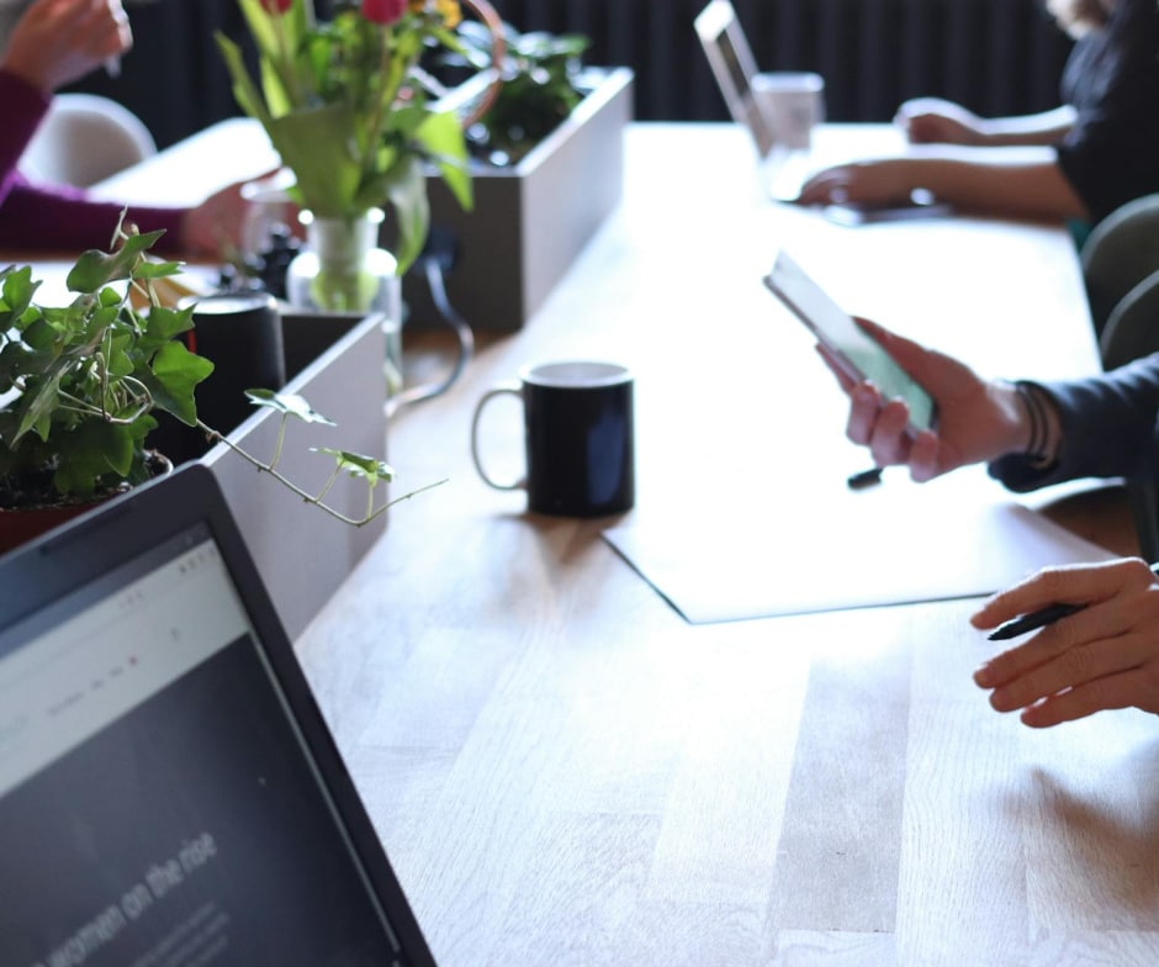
Input: Check whether the width of the glass vase is under 0.5 ft.
Output: Yep.
Input: Find the distance between the white planter box at (280, 514) and the camera. (in feet) Leave out the unit.
Output: 4.9
